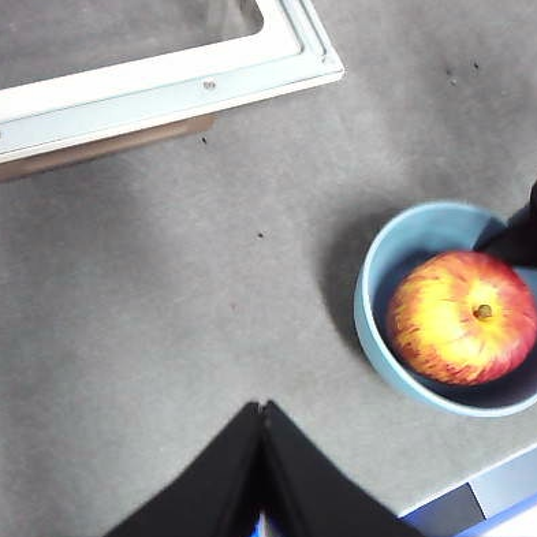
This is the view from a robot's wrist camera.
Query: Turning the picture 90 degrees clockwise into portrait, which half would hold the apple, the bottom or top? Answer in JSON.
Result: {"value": "bottom"}
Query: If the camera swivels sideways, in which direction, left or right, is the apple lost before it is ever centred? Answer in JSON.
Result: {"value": "left"}
